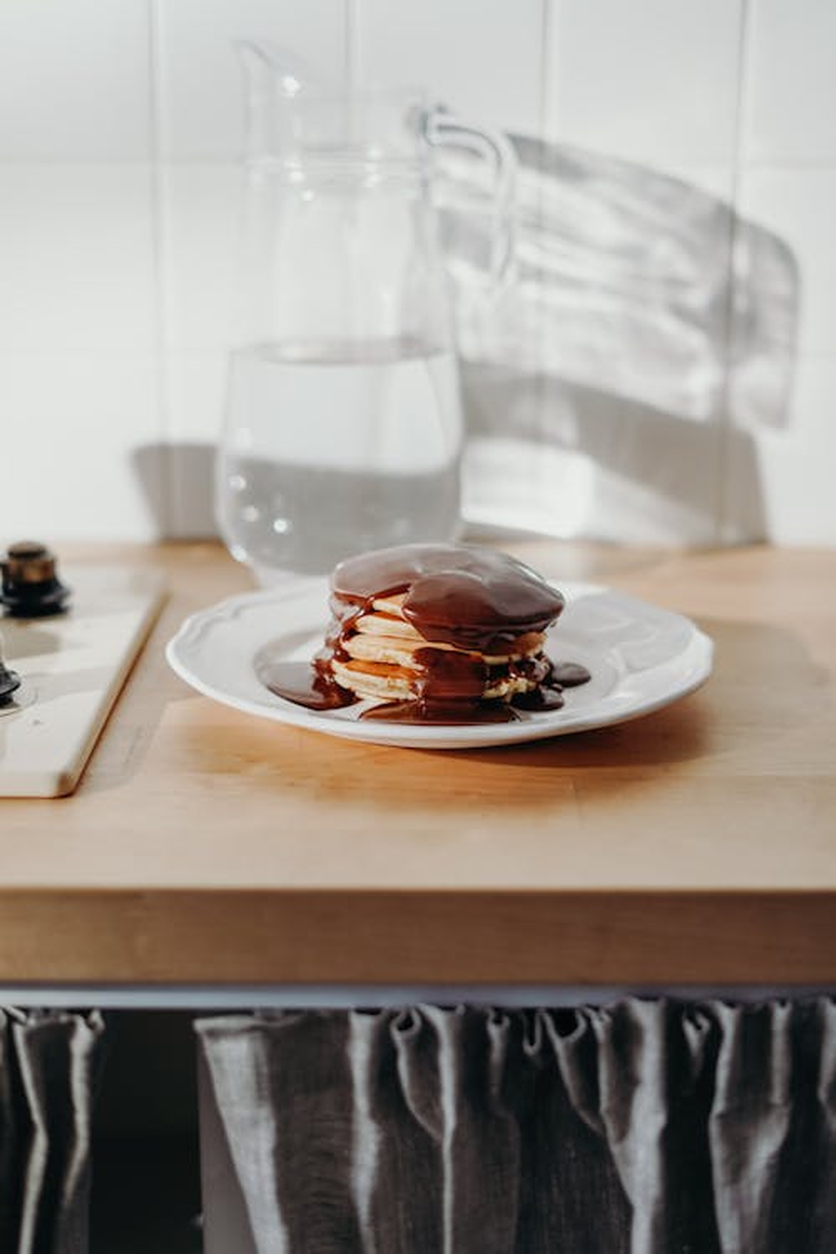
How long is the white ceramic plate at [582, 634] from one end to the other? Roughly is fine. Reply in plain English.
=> 251 millimetres.
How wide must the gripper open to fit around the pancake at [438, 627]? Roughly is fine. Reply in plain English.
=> Close to 93 millimetres.
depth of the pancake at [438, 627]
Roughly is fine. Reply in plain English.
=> That's 1017 millimetres.
